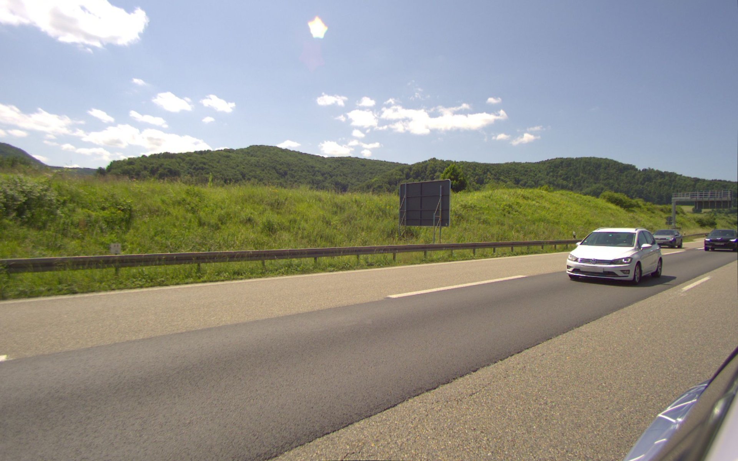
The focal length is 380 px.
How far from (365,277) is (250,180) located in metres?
10.3

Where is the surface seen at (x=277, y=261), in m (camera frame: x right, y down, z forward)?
(-2.92, 1.14, 12.83)

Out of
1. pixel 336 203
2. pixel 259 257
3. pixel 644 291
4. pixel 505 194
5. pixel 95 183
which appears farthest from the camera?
pixel 505 194

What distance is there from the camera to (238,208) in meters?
17.6

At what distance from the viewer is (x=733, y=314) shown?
263 inches

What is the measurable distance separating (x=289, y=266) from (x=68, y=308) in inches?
249

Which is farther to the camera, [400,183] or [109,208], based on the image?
[400,183]

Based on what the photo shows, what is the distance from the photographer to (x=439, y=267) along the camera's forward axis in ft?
46.8

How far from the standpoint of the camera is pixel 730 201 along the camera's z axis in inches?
2864

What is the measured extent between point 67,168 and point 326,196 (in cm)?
1210

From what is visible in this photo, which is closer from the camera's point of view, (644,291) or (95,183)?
(644,291)

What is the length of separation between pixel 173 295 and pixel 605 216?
174ft

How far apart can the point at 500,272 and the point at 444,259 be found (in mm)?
4908

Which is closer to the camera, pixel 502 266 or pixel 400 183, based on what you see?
pixel 502 266

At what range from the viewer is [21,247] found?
36.0 feet

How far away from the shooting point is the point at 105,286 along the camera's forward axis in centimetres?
905

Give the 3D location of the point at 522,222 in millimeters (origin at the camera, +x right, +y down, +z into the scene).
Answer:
(13137, -313, 31678)

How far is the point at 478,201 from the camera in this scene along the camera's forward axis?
32.4 metres

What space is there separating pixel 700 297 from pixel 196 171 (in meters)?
18.0

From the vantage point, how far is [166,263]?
10326 millimetres

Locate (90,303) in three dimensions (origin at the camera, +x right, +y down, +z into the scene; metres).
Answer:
(-5.38, 1.46, 7.51)

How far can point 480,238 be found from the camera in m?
20.7

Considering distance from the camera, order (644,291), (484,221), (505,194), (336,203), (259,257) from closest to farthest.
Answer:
(644,291)
(259,257)
(336,203)
(484,221)
(505,194)
